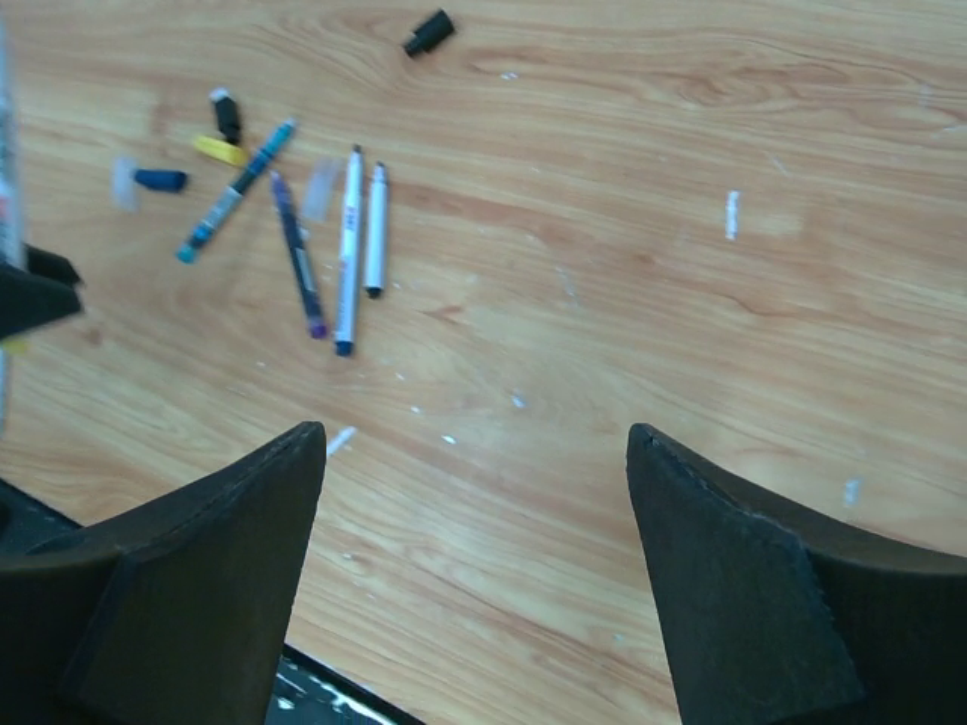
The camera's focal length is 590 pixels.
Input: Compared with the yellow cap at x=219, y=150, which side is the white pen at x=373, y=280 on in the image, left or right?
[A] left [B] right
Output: [B] right
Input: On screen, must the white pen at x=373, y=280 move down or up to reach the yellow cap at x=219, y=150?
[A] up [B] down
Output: [A] up
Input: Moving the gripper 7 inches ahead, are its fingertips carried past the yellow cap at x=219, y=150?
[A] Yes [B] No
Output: [B] No
